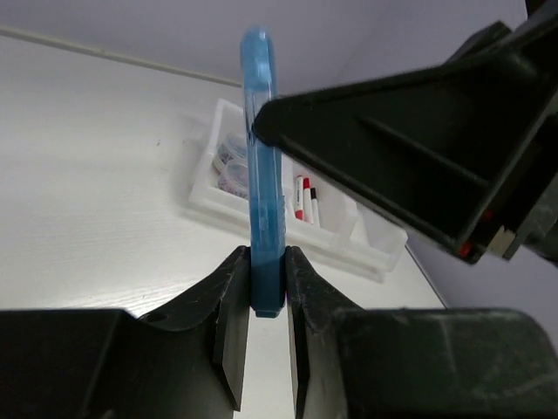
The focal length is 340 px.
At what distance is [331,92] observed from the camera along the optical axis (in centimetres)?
11.2

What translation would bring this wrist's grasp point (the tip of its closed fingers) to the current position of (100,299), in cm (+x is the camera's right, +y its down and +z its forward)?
(-17.3, 6.8, 18.6)

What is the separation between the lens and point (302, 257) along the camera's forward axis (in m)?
0.124

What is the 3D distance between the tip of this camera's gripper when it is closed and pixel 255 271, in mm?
40

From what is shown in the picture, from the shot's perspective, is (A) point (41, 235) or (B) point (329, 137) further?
(A) point (41, 235)

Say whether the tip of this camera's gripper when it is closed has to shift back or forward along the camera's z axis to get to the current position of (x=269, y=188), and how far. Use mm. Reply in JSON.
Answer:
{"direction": "back", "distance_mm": 20}

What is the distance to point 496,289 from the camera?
632mm

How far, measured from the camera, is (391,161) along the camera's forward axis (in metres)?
0.114

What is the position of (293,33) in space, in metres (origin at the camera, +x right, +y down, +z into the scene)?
(0.025, -0.385, 0.723)

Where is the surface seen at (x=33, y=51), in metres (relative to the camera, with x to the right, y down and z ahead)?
(-0.357, -0.234, 0.487)

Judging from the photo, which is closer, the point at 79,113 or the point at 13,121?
the point at 13,121

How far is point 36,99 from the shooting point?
0.437 m

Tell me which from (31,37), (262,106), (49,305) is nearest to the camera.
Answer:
(262,106)

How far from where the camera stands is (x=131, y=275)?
36.6 cm

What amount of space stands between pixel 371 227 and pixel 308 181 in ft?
0.490

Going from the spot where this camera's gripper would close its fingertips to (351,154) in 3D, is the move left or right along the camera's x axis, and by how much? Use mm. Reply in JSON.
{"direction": "right", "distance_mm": 29}

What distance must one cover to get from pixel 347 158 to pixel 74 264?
33.1 cm

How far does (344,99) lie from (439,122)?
3.2 centimetres

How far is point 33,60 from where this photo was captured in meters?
0.476

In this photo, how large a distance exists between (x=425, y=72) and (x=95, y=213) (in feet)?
1.252

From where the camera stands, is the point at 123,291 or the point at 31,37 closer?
the point at 123,291

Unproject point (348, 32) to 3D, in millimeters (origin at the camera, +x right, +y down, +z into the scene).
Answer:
(154, -417, 778)

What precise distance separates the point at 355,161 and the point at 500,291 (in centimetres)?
65.9

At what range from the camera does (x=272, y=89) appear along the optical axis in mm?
123

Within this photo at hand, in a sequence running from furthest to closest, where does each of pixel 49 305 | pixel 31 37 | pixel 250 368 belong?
1. pixel 31 37
2. pixel 49 305
3. pixel 250 368

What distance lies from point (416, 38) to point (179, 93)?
505 millimetres

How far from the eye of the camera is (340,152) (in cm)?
11.4
